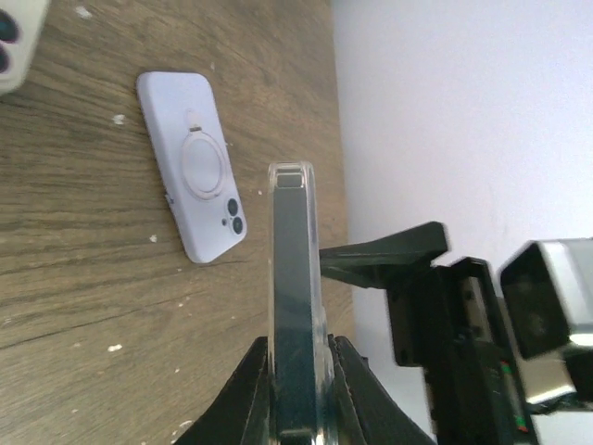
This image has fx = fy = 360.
what depth is the surface at (x=281, y=340) at
Report lengths in mm. Return JSON. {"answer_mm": 68}
what depth is the surface at (x=520, y=29) at
Report lengths in mm. Return JSON. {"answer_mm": 583}
what depth is the surface at (x=431, y=158) at
Report lengths in mm. Return JSON. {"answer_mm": 646}
what depth is the surface at (x=281, y=171) at
Report lengths in mm. Return JSON. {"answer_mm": 87}
